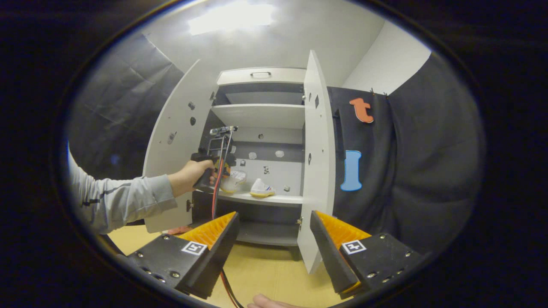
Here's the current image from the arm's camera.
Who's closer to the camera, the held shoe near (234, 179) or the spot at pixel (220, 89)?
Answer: The held shoe near (234, 179).
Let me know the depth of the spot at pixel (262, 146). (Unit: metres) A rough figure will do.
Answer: Approximately 0.83 metres.
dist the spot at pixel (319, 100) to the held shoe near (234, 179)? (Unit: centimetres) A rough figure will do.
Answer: Approximately 42 centimetres.
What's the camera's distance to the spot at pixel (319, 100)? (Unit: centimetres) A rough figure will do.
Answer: Approximately 32 centimetres.
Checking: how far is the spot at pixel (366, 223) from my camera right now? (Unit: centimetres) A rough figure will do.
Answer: Approximately 73 centimetres.
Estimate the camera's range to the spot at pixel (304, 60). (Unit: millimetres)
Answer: Approximately 1235 millimetres.
